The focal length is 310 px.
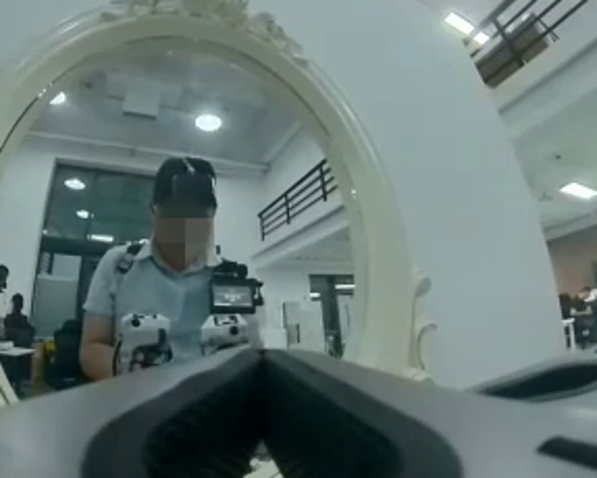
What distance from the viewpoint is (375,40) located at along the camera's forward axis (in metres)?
0.468

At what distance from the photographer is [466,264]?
45.2 cm

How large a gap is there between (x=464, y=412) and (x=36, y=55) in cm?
40.6

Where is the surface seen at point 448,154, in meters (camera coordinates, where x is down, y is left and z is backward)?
(-0.134, -0.250, -0.490)

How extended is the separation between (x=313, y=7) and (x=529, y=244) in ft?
2.026

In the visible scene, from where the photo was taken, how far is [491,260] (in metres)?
0.495

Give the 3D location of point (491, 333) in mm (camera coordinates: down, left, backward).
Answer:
(152, -301, -457)

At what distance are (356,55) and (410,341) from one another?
406 millimetres

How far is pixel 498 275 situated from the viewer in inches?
19.62

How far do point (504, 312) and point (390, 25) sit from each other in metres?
0.550

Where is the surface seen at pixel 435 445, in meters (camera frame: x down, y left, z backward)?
(0.039, -0.026, -0.053)

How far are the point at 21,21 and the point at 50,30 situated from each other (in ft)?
0.130

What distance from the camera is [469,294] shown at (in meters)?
0.441

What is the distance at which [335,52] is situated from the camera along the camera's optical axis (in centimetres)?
41.1

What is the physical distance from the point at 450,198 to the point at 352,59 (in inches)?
10.19

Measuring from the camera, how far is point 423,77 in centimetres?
51.5

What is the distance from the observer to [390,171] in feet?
1.311

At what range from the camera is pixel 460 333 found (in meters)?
0.414
